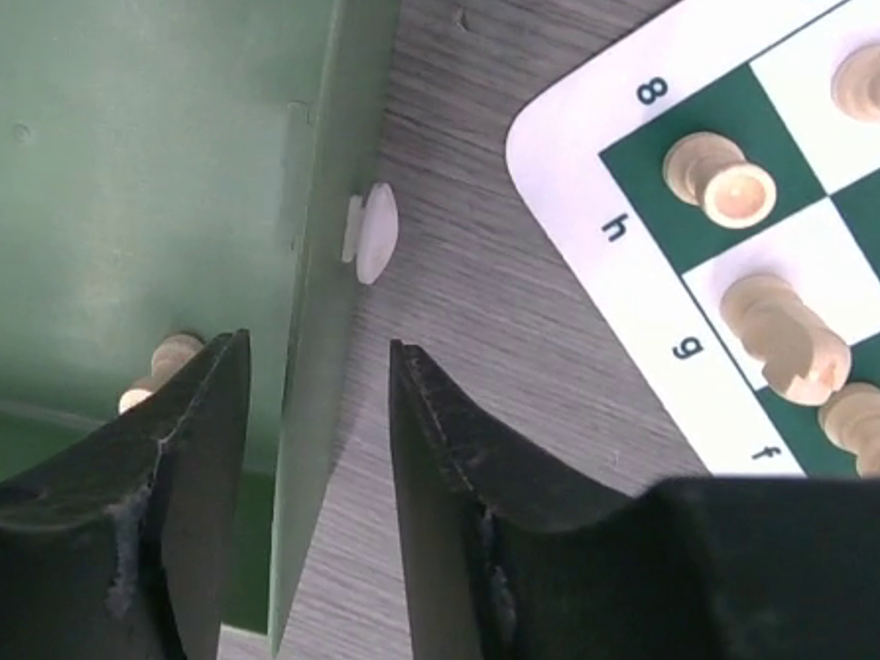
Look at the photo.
Query: Do you need to move left to be aligned with the green tray near (x=44, y=67)? Write 1 for yes and 0 for no.
Result: 1
Query: In a straight line, how far is the board near (x=741, y=60) from the fingertips? Roughly is fine.
Result: 11cm
Query: What's the spacing between the jaw tips and the small cream wooden pawn near (x=806, y=359)? Roughly is fine.
Result: 10cm
